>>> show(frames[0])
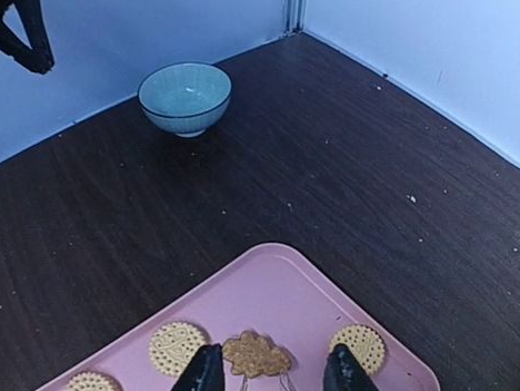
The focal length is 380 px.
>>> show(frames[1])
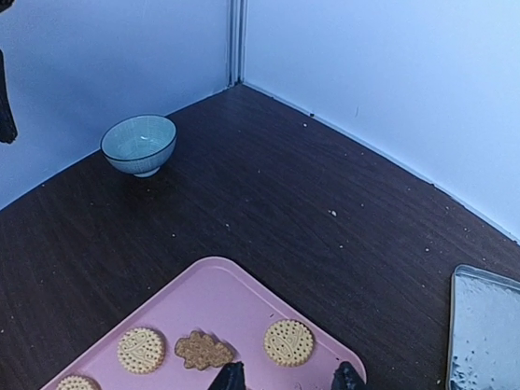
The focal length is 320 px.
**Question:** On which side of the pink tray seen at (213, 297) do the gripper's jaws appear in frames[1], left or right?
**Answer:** right

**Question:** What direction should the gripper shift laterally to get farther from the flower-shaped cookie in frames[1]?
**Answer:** right

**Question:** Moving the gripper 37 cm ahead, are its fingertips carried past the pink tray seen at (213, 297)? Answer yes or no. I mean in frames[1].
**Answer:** Yes

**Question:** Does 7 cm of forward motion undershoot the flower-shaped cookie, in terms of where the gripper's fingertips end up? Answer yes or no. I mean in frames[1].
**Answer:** Yes

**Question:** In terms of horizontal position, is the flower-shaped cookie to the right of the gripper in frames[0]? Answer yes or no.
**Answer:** No

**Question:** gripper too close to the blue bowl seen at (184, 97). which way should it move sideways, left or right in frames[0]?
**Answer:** right

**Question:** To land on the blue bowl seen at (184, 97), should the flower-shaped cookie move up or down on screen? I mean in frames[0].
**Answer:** up

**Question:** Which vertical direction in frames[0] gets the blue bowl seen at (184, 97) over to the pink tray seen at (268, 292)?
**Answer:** down

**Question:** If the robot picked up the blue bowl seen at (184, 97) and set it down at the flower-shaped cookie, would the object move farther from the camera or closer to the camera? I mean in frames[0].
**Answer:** closer

